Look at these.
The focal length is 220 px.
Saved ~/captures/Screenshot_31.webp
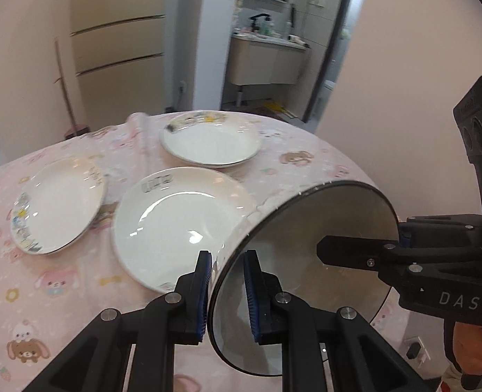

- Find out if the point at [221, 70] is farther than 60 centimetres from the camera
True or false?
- true
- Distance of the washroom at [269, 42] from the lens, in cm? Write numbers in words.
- one hundred thirty-four centimetres
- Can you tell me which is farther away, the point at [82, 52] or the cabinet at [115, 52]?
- the cabinet at [115, 52]
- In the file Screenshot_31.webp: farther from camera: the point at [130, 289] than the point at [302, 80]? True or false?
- false
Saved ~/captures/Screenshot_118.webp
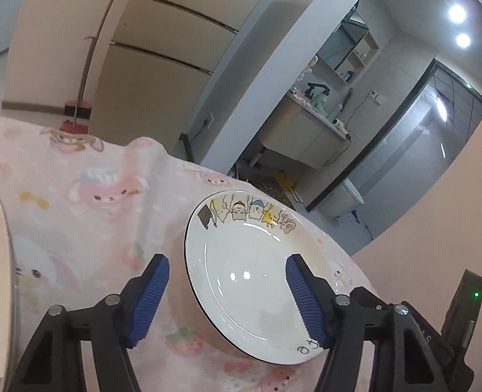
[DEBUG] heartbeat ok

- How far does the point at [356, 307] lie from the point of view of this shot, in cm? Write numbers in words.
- seven centimetres
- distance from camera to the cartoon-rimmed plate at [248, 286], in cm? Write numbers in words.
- twenty-one centimetres
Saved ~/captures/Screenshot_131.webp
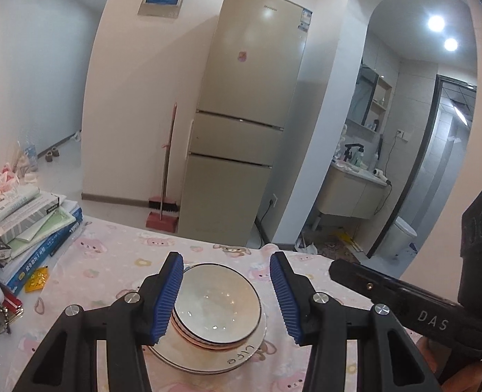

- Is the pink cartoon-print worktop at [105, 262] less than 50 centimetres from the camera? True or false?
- true
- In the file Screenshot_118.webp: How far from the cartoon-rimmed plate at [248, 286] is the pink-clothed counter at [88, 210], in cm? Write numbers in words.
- seventeen centimetres
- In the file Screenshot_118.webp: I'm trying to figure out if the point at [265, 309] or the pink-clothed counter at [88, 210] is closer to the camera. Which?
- the pink-clothed counter at [88, 210]
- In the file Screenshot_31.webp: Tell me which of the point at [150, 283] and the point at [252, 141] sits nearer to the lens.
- the point at [150, 283]
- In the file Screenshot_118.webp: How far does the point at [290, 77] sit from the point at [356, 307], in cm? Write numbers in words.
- one hundred thirty centimetres
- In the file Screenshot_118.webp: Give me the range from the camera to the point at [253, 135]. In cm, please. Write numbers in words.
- one hundred thirty-eight centimetres
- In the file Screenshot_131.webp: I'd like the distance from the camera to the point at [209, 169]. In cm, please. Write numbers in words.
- one hundred twenty-four centimetres
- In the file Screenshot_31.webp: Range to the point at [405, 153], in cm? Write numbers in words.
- forty-six centimetres
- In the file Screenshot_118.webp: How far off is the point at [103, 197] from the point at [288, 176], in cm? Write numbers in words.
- two hundred twenty-nine centimetres
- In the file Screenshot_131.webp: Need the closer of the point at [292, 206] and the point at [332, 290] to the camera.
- the point at [332, 290]
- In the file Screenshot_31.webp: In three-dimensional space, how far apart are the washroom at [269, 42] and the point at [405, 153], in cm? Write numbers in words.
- one hundred forty centimetres
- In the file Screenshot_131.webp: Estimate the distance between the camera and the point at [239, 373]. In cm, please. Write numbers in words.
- twenty-four centimetres
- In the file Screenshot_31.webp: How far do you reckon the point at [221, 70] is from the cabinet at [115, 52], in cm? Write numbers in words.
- seventy-seven centimetres
